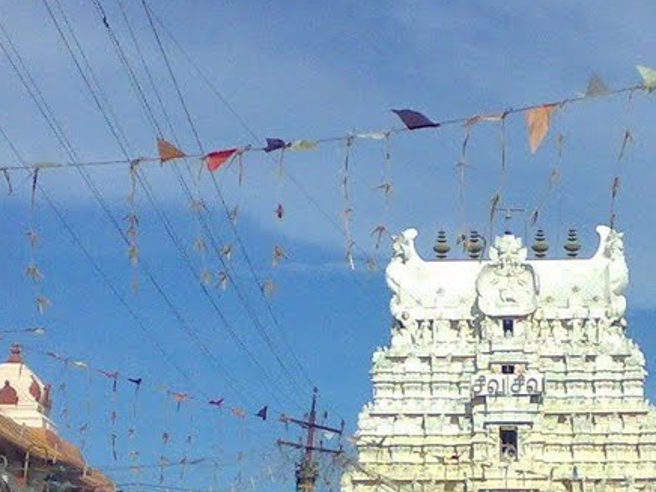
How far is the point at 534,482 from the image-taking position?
245 feet

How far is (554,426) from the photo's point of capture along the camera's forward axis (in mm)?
76265

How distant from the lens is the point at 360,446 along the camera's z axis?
254 ft

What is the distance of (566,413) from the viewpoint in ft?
251

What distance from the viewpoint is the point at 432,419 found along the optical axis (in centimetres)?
7800

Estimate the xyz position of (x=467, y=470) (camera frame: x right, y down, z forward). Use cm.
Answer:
(517, 833, 7581)

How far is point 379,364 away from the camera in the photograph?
7904 cm

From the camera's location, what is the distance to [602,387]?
252 ft

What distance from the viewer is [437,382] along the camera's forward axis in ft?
258

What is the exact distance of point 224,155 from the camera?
59.7ft
